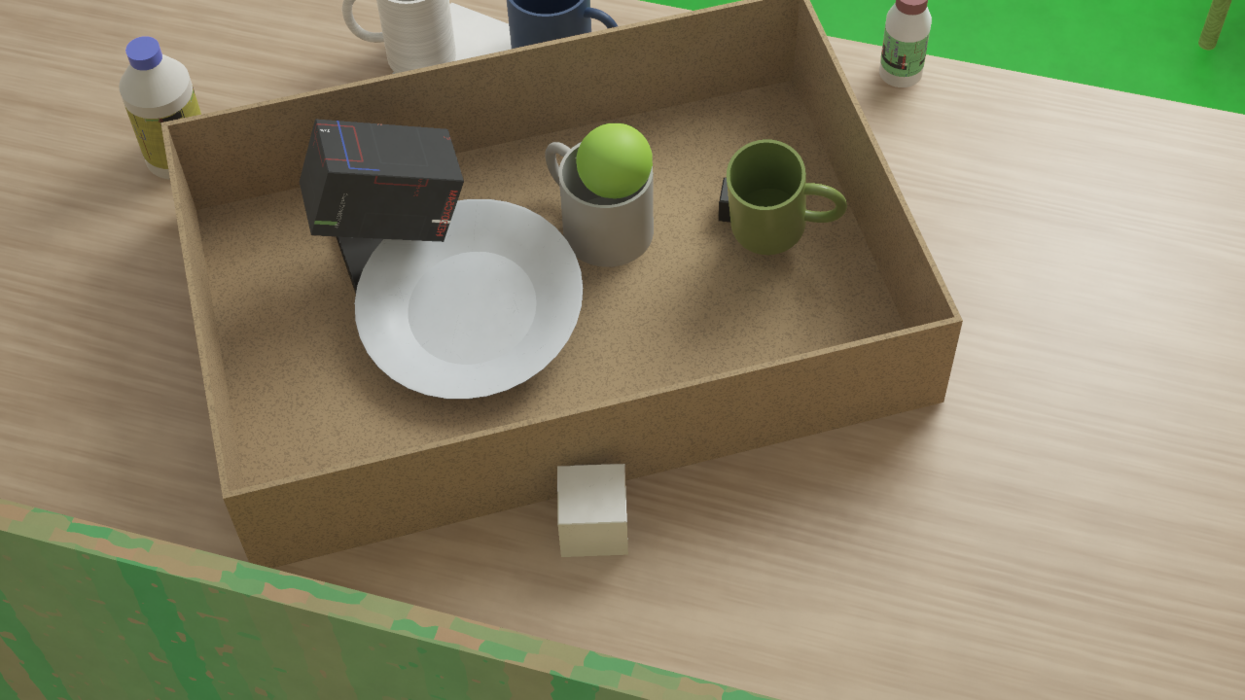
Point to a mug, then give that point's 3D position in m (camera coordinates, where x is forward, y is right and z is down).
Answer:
(772, 185), at (1.601, 0.137, -0.150)

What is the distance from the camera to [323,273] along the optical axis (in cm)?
161.0

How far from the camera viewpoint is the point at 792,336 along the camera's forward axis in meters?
1.56

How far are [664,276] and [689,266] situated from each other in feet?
0.08

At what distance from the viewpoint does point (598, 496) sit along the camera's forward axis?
140.9 cm

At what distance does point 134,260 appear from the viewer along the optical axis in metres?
1.63

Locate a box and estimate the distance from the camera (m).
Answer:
(379, 181), 1.492 m

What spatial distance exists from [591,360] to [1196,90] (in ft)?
5.32

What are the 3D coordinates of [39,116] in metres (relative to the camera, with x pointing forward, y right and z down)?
(1.734, -0.574, -0.230)

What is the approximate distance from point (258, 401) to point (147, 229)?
0.23 metres

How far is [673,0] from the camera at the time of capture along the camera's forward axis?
2942 millimetres

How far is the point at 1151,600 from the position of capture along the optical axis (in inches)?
55.38

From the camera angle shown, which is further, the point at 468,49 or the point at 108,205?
the point at 468,49

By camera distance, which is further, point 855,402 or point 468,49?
point 468,49

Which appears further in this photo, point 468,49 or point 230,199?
point 468,49

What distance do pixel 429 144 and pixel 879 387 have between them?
17.43 inches

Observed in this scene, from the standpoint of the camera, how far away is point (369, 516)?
4.648 ft

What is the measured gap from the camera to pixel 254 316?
1.58 meters

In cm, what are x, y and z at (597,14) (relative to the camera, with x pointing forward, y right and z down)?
(167.9, -2.4, -32.0)
